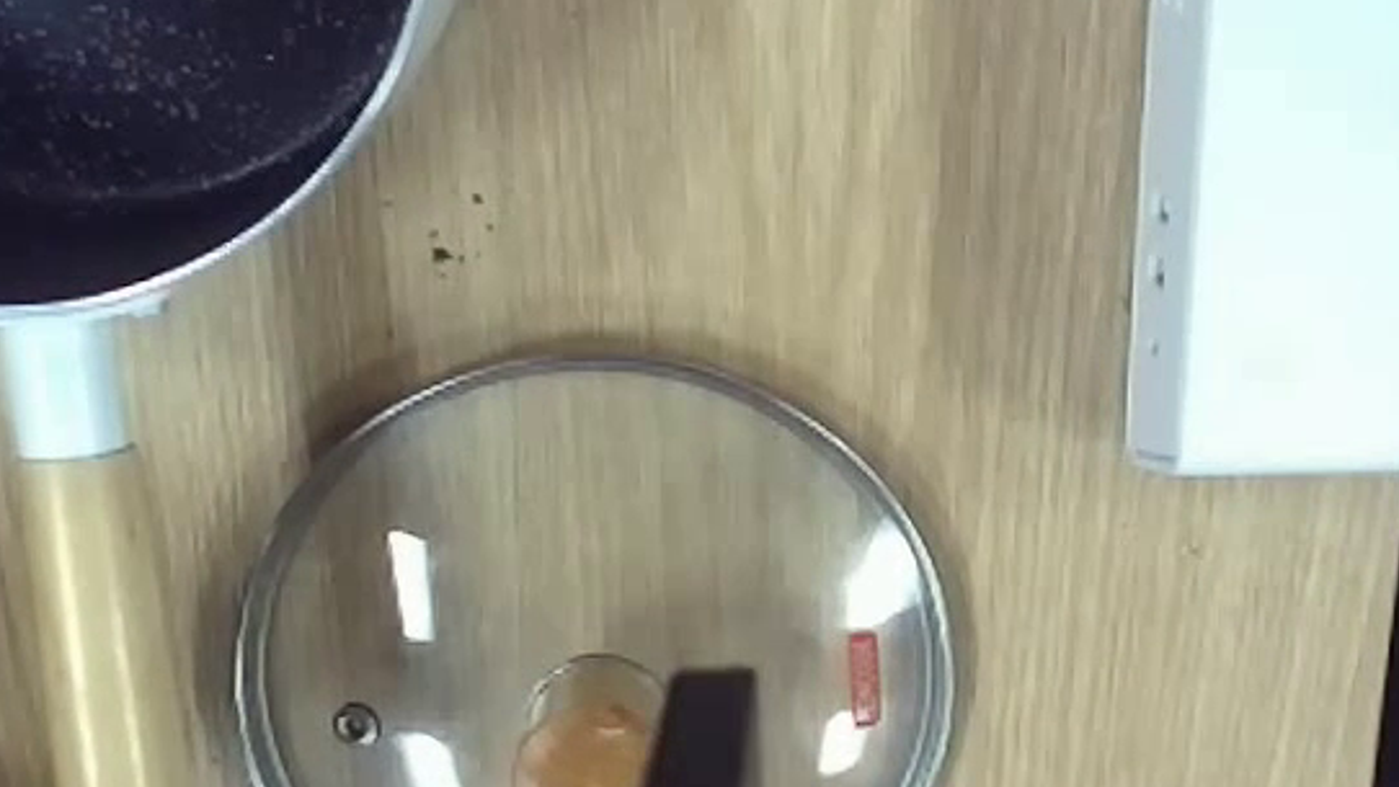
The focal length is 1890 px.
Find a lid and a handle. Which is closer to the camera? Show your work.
Lid: pixel (594, 525), depth: about 44.9 cm
Handle: pixel (125, 757), depth: about 39.2 cm
Depths: 39.2 < 44.9
Closer to the camera: handle
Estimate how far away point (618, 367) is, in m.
0.426
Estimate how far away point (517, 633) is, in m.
0.455
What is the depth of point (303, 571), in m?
0.441
